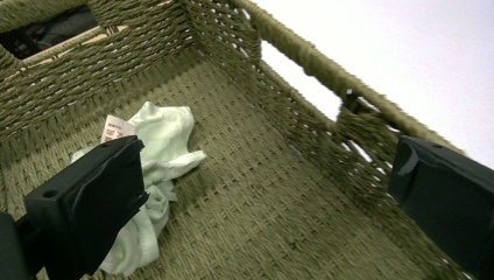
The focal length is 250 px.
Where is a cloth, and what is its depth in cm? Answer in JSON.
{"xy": [163, 124], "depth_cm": 21.9}
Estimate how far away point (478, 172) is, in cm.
6.5
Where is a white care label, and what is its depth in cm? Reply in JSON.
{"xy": [117, 130], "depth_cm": 15.9}
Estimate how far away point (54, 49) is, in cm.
24.6
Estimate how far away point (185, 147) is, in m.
0.240
